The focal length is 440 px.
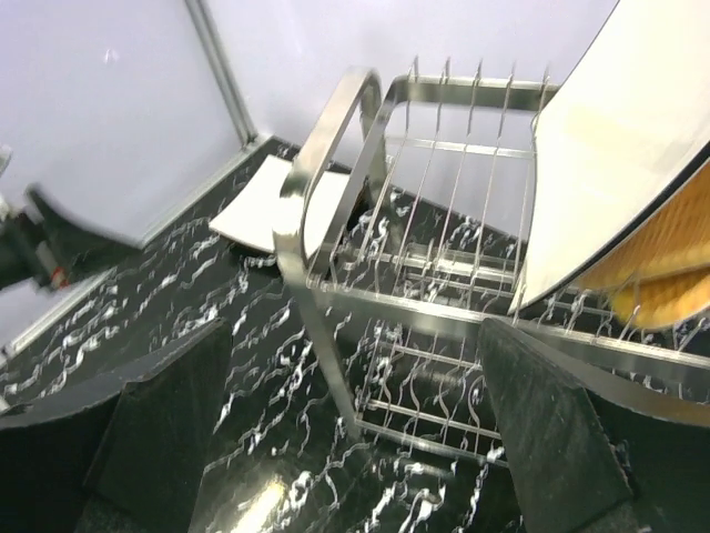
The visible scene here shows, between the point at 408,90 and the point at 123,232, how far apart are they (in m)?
0.72

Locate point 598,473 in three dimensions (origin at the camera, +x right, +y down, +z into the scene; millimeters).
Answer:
(42, 35, 75)

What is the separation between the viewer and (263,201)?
2.653 ft

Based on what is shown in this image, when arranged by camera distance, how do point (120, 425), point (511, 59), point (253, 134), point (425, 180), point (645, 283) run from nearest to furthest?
point (120, 425)
point (645, 283)
point (511, 59)
point (425, 180)
point (253, 134)

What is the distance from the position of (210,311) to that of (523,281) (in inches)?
22.47

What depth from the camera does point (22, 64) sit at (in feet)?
2.09

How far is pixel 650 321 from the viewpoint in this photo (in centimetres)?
23.5

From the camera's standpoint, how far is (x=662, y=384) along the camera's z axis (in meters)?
0.56

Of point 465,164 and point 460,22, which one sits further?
point 465,164

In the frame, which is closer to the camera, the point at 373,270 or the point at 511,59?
the point at 511,59

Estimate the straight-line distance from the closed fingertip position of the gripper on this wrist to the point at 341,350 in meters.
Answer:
0.53

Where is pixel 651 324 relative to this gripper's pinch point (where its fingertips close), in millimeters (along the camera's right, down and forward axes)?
(161, 10, 85)

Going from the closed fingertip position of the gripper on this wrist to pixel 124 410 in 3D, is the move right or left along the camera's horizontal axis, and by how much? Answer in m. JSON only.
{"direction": "left", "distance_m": 0.042}

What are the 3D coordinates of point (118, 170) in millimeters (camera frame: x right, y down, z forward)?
(-461, -193, 824)

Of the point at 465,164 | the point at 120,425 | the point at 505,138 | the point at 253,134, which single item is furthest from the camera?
the point at 253,134

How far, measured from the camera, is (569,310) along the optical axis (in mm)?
660

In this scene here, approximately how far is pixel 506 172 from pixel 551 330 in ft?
1.51

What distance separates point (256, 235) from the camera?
2.490 ft

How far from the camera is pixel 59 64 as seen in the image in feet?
2.21

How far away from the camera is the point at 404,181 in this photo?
0.83 m

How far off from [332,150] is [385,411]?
1.354ft

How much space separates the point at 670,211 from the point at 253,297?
617 millimetres

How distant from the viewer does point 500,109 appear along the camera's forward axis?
0.41m

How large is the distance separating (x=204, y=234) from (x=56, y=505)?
823 millimetres

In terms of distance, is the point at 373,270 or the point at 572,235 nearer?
the point at 572,235

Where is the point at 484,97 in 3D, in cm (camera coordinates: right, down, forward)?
(11.8, -16.4, 40.8)

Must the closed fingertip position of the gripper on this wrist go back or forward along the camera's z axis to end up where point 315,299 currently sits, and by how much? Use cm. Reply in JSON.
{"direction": "forward", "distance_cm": 16.0}
